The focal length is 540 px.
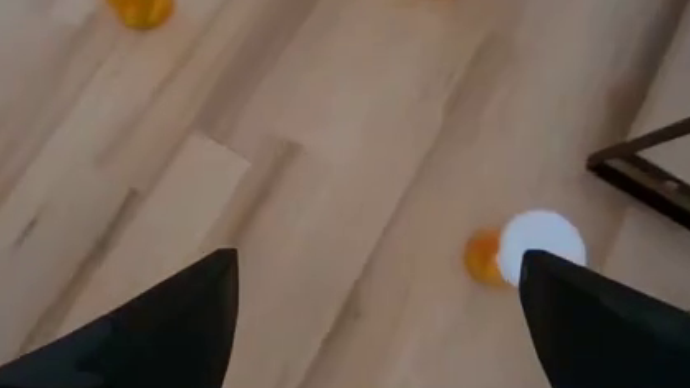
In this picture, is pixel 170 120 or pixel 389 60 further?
pixel 389 60

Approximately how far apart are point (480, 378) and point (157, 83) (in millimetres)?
275

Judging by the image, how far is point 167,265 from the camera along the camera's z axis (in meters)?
0.319

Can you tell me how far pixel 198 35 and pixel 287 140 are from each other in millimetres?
91

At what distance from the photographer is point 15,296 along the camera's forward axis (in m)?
0.306

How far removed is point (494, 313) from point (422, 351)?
0.053 m

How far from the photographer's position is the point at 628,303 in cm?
8.0

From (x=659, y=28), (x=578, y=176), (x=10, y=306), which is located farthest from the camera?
(x=659, y=28)

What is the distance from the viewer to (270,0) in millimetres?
353

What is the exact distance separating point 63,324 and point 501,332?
0.264 m

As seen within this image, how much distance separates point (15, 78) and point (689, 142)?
1.366ft

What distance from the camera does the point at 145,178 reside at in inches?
12.81

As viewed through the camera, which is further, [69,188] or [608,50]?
[608,50]

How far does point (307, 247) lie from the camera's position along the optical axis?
0.331 metres

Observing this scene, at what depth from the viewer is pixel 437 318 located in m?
0.335

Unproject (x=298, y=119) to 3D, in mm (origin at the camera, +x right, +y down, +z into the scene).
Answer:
(-30, -48, 343)

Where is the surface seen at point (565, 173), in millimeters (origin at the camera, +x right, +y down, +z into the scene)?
(149, -14, 360)

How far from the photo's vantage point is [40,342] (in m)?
0.304

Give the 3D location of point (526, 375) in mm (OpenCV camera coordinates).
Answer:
(113, 114, 336)

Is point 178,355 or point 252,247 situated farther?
point 252,247

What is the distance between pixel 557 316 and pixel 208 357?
60 millimetres

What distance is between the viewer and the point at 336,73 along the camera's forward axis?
0.351 metres

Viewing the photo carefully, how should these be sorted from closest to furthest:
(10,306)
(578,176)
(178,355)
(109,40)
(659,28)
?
1. (178,355)
2. (10,306)
3. (109,40)
4. (578,176)
5. (659,28)
